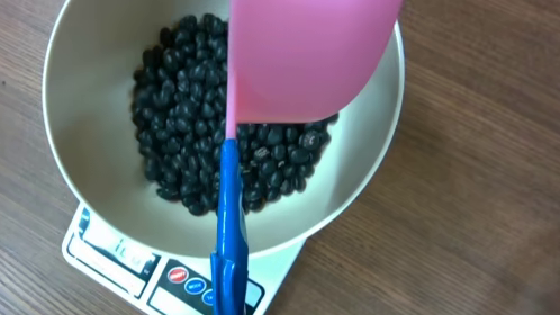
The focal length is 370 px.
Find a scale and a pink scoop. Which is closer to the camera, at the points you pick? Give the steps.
Scale: pixel (162, 282), depth ≈ 25.4 cm
Pink scoop: pixel (307, 44), depth ≈ 9.7 cm
Compare the depths: 9.7 < 25.4
Closer to the camera: pink scoop
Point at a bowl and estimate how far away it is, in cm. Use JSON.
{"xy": [105, 33], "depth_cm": 20.0}
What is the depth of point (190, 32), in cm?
22.0
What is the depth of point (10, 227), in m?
0.298
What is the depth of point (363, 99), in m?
0.189
